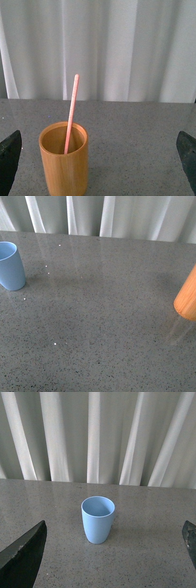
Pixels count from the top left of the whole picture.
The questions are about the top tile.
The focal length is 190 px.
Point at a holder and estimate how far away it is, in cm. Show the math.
Location: (63, 167)
Endpoints: (43, 162), (87, 162)
Apparent size = 87 - 43 = 44 px
Actual size ≈ 7.5 cm
Distance from the camera = focal length × actual size / apparent size = 190 × 7.5 / 44 = 32.4 cm
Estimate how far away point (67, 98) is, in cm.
67.0
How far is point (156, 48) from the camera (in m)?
0.56
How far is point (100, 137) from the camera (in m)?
0.50
